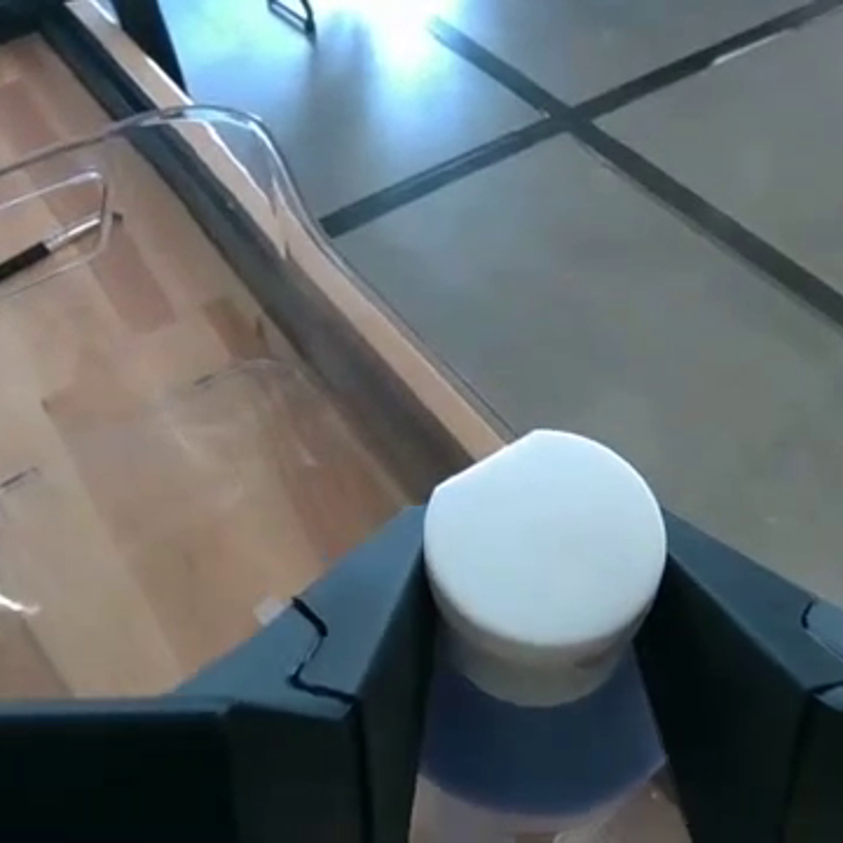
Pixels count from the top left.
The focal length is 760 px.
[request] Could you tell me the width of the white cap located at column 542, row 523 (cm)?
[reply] 2.8
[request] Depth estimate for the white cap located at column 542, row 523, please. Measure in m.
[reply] 0.089
